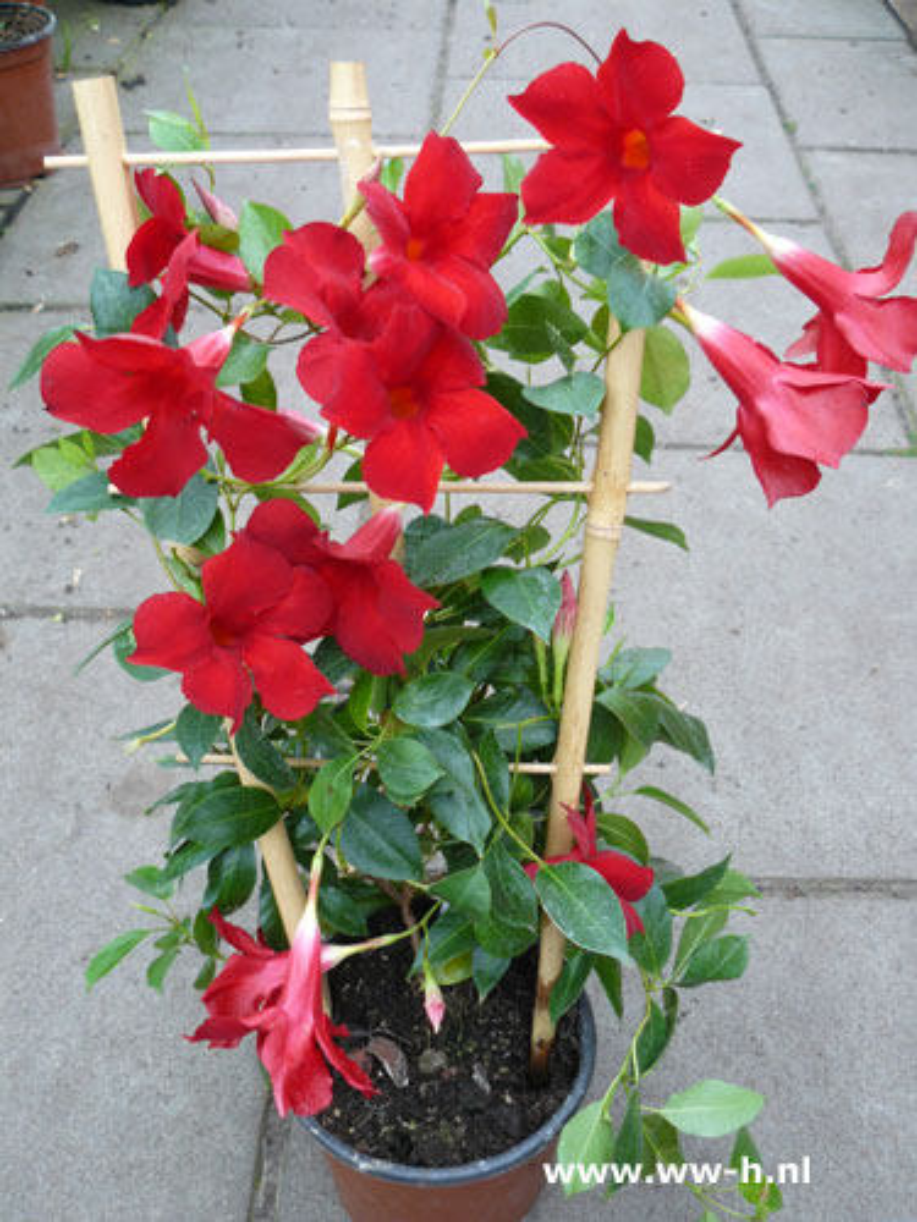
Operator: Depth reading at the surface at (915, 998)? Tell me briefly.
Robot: Roughly 1.411 m from the viewpoint.
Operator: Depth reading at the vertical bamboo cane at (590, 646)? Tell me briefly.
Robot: Roughly 0.943 m from the viewpoint.
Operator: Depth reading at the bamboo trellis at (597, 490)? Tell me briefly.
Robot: Roughly 0.890 m from the viewpoint.
